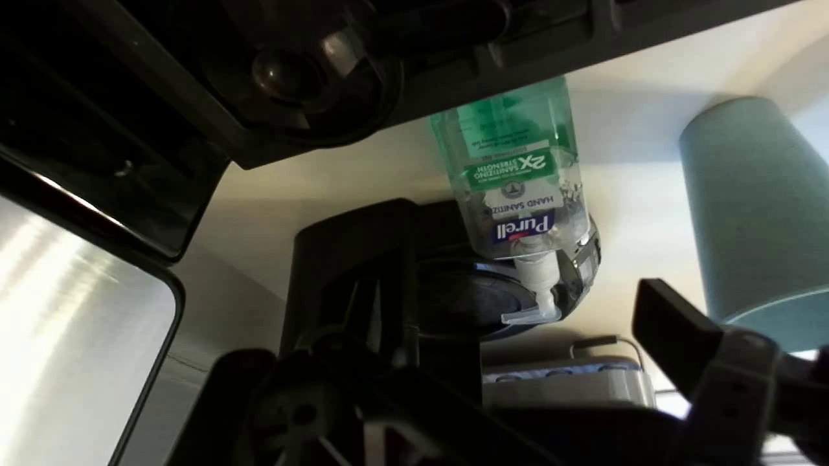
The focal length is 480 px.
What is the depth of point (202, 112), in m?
0.25
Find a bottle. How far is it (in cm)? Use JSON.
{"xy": [505, 136], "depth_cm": 24.6}
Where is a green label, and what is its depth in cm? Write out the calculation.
Location: (531, 166)
Edges: (467, 179), (553, 160)
Apparent size = sqrt((553 - 467)**2 + (179 - 160)**2) = 88 px
True size ~ 4.7 cm
Depth = focal length * true size / apparent size = 480 * 4.7 / 88 = 25.6 cm
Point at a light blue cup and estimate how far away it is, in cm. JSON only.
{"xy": [755, 170], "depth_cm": 24.8}
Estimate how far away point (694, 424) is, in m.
0.08
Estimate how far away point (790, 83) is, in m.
0.27
